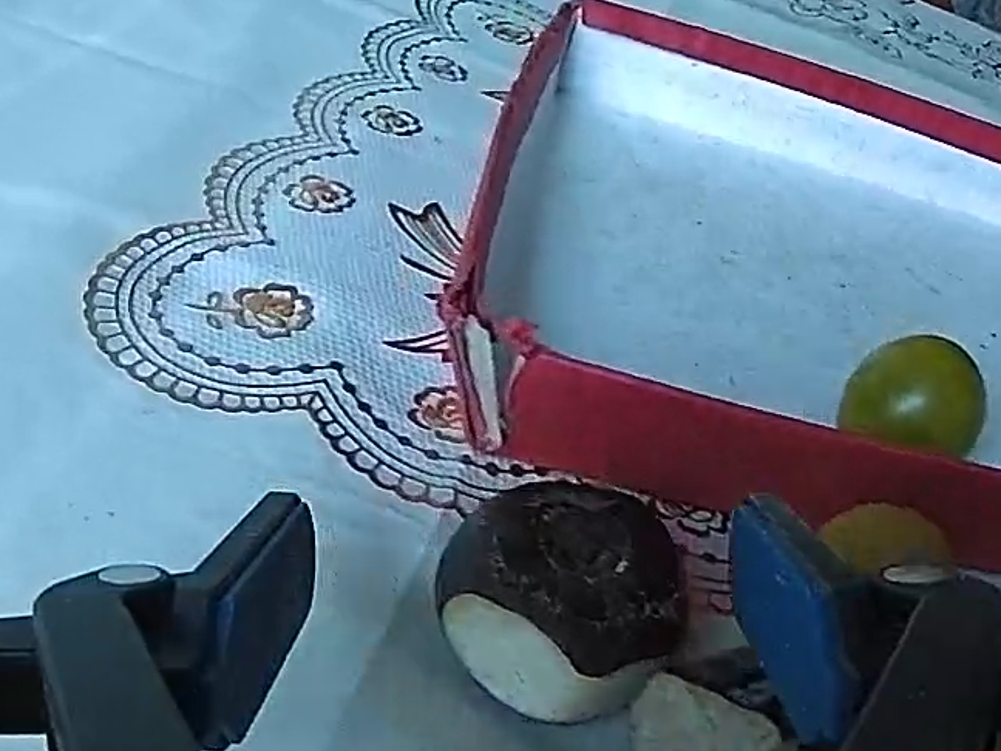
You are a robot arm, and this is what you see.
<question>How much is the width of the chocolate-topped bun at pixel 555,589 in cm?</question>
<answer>Approximately 4 centimeters</answer>
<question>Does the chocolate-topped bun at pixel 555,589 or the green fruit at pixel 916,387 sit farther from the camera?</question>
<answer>The green fruit</answer>
